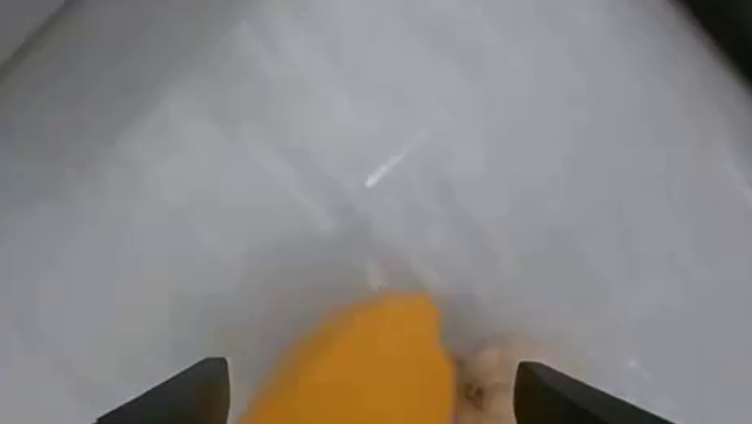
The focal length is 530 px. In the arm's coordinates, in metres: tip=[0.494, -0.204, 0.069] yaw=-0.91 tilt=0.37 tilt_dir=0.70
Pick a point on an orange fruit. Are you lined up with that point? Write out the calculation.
Orange fruit: at (342, 411)
Going straight down, the gripper lands at: (371, 364)
Gap right in the picture ≈ -0.006 m
Gap up in the picture ≈ -0.011 m
Picture right, in the arm's axes = (cos(yaw), sin(yaw)) = (cos(-0.91), sin(-0.91)) = (0.614, -0.790)
Picture up, in the arm's axes = (-sin(yaw), cos(yaw)) = (0.790, 0.614)
Move = gap right × picture right + gap up × picture up = -0.006 × (0.614, -0.790) + (-0.011) × (0.790, 0.614) = (-0.012, -0.002) m
Target = tip + move = (0.494, -0.204) + (-0.012, -0.002) = (0.482, -0.206) m
Length of the move = √((-0.012)² + (-0.002)²) = 0.012 m
Lined up (within 0.02 m)? 0.012 < 0.02, so yes
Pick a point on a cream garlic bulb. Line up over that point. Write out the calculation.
Cream garlic bulb: at (497, 419)
Going straight down, the gripper lands at: (371, 364)
Gap right in the picture ≈ 0.036 m
Gap up in the picture ≈ -0.018 m
Picture right, in the arm's axes = (cos(yaw), sin(yaw)) = (cos(-0.91), sin(-0.91)) = (0.614, -0.790)
Picture up, in the arm's axes = (-sin(yaw), cos(yaw)) = (0.790, 0.614)
Move = gap right × picture right + gap up × picture up = 0.036 × (0.614, -0.790) + (-0.018) × (0.790, 0.614) = (0.008, -0.039) m
Target = tip + move = (0.494, -0.204) + (0.008, -0.039) = (0.502, -0.243) m
Length of the move = √(0.008² + (-0.039)²) = 0.040 m
Lined up to begin with (within 0.02 m)? 0.040 ≥ 0.02, so no
